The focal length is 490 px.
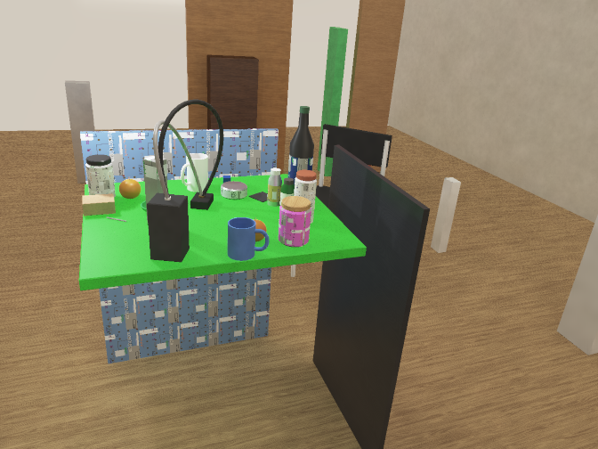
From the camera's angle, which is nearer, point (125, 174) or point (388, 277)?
point (388, 277)

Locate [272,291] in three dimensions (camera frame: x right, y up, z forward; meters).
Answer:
(-0.149, -0.383, 2.817)

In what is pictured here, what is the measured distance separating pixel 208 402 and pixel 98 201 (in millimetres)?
1035

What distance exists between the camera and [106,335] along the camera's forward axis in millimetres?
2146

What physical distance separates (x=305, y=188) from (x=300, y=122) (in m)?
0.24

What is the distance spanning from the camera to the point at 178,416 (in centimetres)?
196.4

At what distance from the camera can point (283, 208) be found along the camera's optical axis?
1.28 m

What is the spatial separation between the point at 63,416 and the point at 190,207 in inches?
42.45

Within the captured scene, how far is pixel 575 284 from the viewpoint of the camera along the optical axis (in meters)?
2.50

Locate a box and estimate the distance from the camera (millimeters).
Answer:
[98,204], 1399 millimeters

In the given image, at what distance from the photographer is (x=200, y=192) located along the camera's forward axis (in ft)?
4.93

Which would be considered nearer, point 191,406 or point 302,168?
point 302,168

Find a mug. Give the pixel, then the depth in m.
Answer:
(201,171), 1.591 m

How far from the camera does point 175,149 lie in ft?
6.26

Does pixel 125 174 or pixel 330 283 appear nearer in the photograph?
pixel 125 174

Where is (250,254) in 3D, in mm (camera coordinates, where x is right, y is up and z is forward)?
(-121, -74, 1233)

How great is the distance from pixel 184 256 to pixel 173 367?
1170mm

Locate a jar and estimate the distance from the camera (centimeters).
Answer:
[100, 175], 145.2 centimeters

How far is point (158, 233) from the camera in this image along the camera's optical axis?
1172mm

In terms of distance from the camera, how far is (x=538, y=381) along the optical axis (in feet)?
7.43
